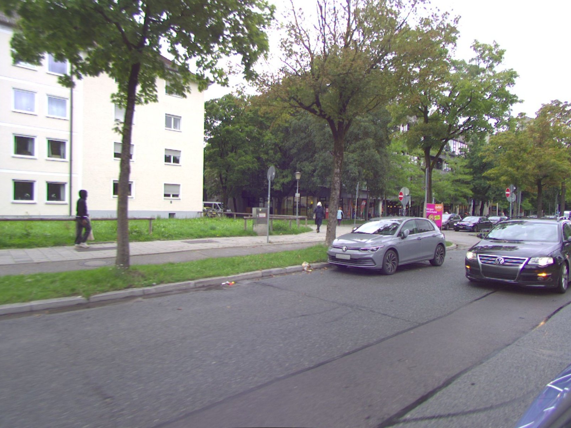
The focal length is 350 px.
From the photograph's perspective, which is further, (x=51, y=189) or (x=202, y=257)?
(x=51, y=189)

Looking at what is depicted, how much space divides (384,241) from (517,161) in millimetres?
20393

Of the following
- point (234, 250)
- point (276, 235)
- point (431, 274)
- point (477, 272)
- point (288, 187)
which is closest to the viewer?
point (477, 272)

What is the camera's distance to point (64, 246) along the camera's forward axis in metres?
11.0

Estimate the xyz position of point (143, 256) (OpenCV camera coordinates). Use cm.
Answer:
(-396, 116, 979)

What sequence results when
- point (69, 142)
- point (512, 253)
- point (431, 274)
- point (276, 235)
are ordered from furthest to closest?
point (69, 142)
point (276, 235)
point (431, 274)
point (512, 253)

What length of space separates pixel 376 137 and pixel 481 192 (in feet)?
118

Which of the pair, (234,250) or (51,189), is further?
(51,189)

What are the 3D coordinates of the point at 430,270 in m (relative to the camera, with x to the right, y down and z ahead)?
(3.91, 1.49, 9.75)

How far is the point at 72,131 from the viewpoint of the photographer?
2513 centimetres

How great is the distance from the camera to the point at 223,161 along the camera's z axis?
117ft

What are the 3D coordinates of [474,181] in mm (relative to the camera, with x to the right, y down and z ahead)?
(30616, -5088, 58621)

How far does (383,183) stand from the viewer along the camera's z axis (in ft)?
107

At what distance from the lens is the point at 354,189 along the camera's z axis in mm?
30129

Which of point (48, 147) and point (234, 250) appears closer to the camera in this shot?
point (234, 250)

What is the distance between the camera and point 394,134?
17328 mm

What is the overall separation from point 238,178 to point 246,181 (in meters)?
1.20

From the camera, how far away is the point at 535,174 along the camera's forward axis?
78.9 ft

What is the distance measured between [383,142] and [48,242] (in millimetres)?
28354

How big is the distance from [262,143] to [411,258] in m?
28.7

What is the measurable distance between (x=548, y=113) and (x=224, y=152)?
29875 mm

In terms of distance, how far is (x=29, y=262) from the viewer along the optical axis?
27.2 ft

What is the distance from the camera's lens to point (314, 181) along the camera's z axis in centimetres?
3284
